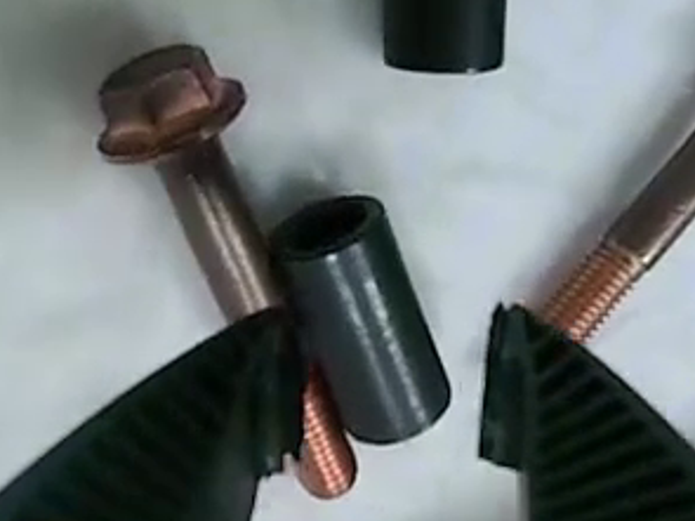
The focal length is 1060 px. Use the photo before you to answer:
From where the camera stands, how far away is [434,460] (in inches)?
6.94

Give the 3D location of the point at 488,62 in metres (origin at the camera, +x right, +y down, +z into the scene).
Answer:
(0.019, -0.027, 0.143)

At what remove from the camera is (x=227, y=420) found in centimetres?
10.9

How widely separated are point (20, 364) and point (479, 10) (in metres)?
0.077

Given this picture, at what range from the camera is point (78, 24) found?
0.443 feet

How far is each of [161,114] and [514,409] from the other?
0.054m

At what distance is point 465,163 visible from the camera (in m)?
0.164

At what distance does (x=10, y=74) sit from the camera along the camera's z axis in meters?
0.133

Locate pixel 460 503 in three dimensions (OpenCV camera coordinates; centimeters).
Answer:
(1.9, 4.0, 18.1)

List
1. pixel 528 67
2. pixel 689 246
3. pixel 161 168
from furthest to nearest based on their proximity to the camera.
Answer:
pixel 689 246
pixel 528 67
pixel 161 168

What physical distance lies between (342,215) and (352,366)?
2.1 centimetres

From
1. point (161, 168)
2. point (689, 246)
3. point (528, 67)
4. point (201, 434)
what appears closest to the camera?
point (201, 434)

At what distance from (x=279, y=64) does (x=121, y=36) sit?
0.073 feet

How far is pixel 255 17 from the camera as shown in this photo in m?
0.144

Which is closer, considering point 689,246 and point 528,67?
point 528,67

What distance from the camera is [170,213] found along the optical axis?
146 mm

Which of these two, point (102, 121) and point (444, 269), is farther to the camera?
point (444, 269)

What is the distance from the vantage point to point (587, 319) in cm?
17.1

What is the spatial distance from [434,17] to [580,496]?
70mm

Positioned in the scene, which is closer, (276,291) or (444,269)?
(276,291)

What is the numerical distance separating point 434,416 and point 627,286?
0.040m

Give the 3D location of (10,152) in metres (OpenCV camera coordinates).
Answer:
(-0.043, -0.014, 0.136)

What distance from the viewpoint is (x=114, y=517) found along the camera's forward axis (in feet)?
0.311
